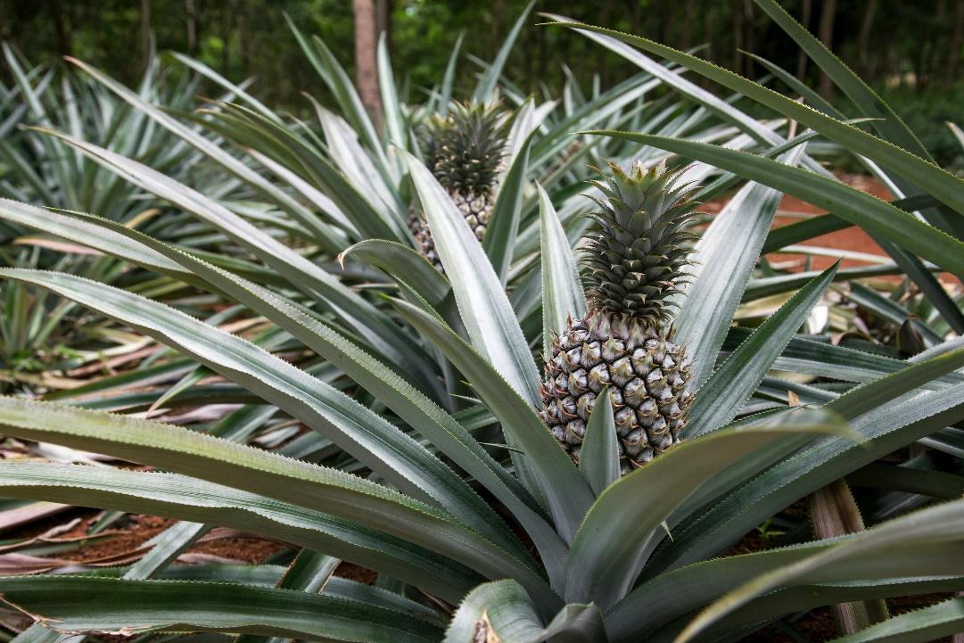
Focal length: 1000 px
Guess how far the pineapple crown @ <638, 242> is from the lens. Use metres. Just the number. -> 0.820
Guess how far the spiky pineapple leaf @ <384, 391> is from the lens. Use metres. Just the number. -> 0.749
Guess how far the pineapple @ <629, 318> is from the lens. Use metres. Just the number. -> 0.851
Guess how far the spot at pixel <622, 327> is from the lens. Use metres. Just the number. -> 0.848
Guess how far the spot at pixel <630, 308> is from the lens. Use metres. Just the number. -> 0.847
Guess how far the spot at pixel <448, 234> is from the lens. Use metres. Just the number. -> 0.959
